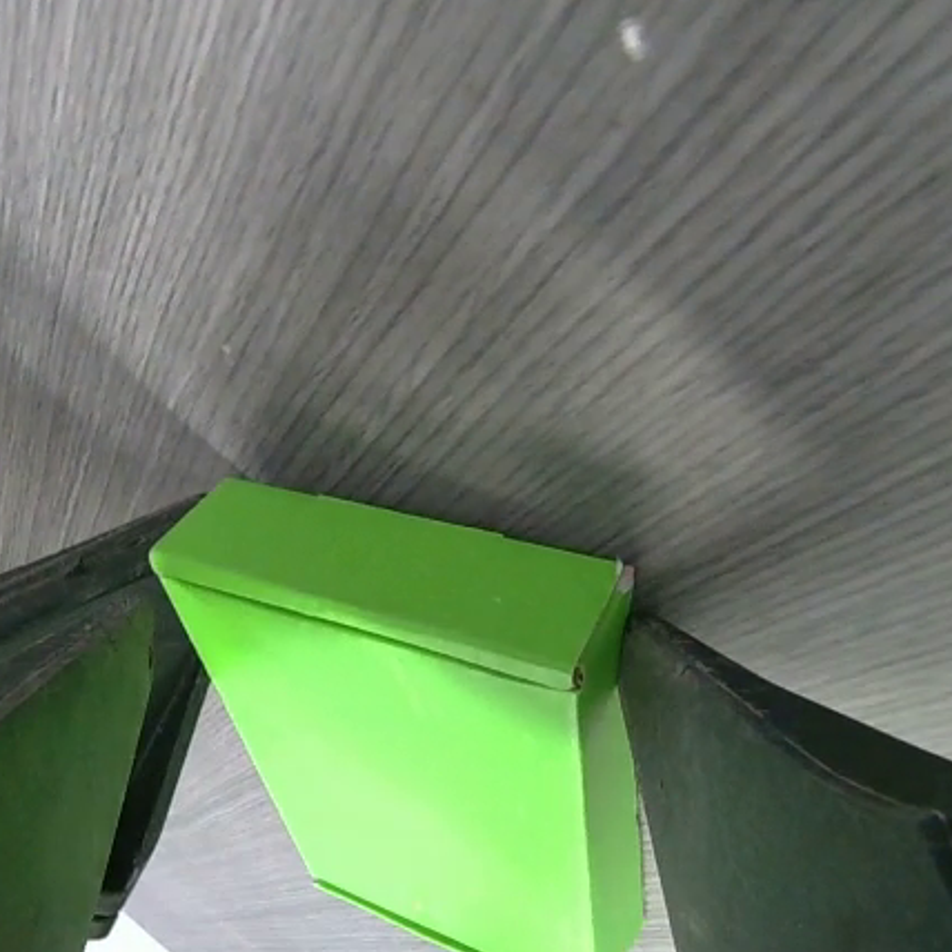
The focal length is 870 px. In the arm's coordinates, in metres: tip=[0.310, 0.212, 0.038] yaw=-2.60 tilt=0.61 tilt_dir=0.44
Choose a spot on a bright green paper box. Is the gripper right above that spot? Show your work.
Bright green paper box: pixel (417, 670)
Where the gripper would land: (380, 631)
Gap right in the image: about 0.011 m
Gap up in the image: about 0.004 m
Image right, in the arm's axes = (cos(yaw), sin(yaw)) = (cos(-2.60), sin(-2.60)) = (-0.857, -0.516)
Image up, in the arm's axes = (-sin(yaw), cos(yaw)) = (0.516, -0.857)
Move = gap right * image right + gap up * image up = 0.011 * (-0.857, -0.516) + 0.004 * (0.516, -0.857) = (-0.007, -0.009) m
Target = tip + move = (0.310, 0.212) + (-0.007, -0.009) = (0.303, 0.203) m
Length of the move = sqrt((-0.007)^2 + (-0.009)^2) = 0.011 m
Lined up (within 0.02 m)? 0.011 < 0.02, so yes
